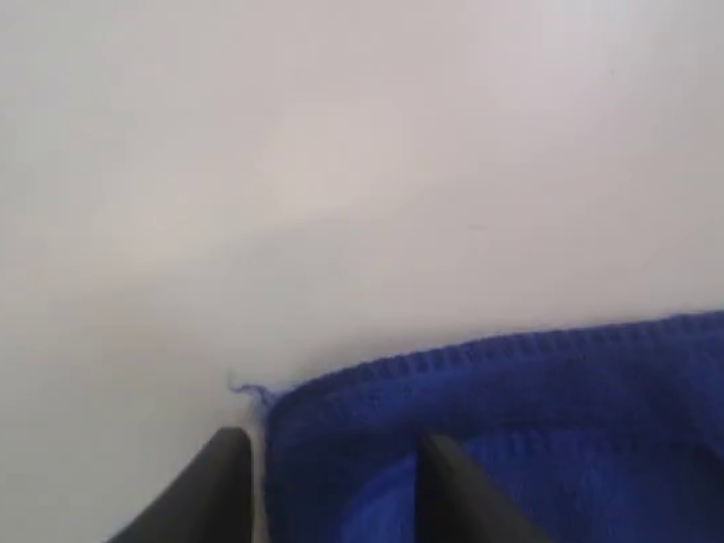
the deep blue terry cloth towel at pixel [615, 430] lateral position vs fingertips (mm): 72 to the right
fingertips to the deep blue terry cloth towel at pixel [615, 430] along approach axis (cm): 4
